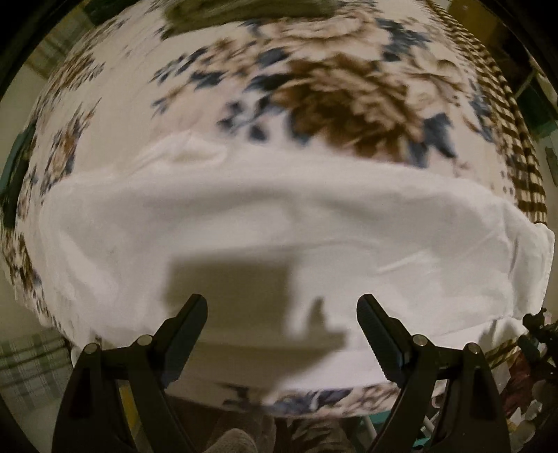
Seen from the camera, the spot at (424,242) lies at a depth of 158 mm.
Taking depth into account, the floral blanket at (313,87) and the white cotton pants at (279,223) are 144 mm apart.
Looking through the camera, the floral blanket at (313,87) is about 174 mm away.
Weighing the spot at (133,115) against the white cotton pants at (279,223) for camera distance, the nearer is the white cotton pants at (279,223).
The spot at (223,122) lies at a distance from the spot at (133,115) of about 147 mm.
